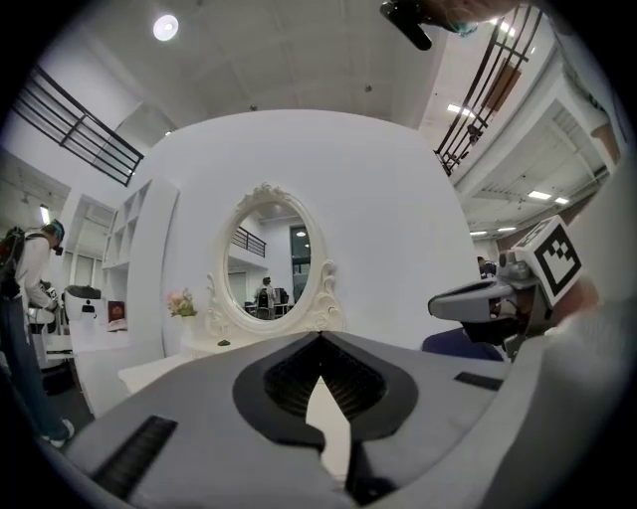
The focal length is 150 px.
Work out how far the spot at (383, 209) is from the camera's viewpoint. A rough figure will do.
663 millimeters
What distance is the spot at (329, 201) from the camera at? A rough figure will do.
706 millimeters
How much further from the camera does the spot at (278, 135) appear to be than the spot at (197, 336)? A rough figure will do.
332 millimeters
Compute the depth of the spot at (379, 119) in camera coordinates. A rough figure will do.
835 millimeters
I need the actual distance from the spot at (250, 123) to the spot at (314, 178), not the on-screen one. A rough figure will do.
977 millimeters
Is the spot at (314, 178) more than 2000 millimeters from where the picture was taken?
no
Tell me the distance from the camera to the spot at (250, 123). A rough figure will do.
1003 millimeters
